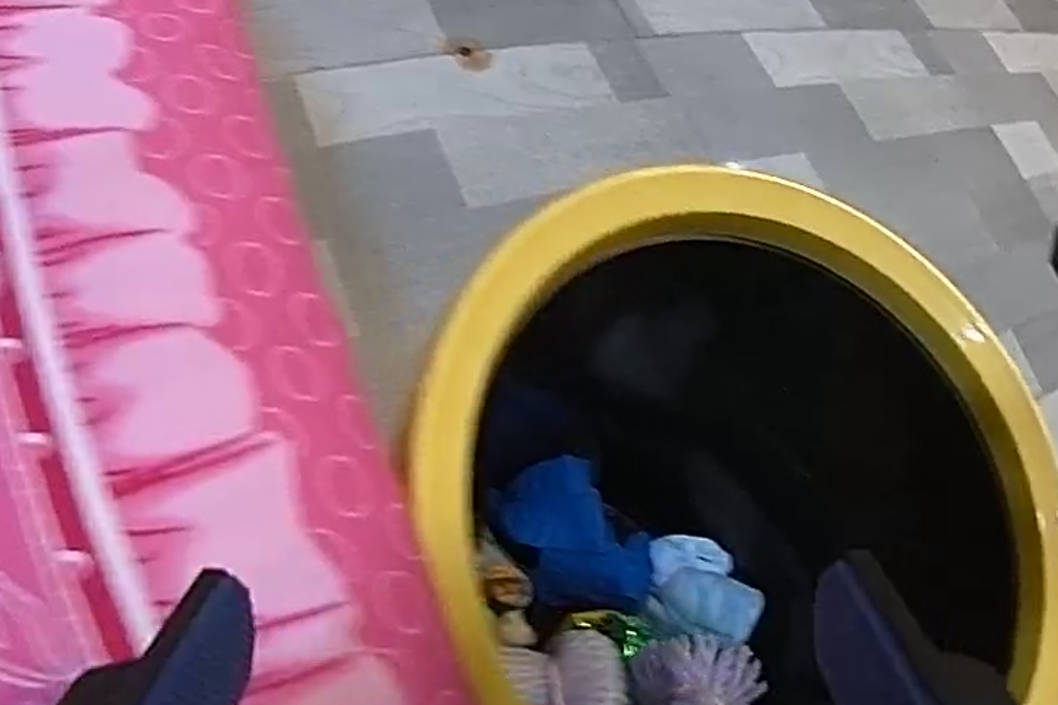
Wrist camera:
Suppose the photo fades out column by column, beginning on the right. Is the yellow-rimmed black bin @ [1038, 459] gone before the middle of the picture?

yes

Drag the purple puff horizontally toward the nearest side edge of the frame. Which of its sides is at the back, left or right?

left

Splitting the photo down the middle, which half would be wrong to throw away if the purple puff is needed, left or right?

right

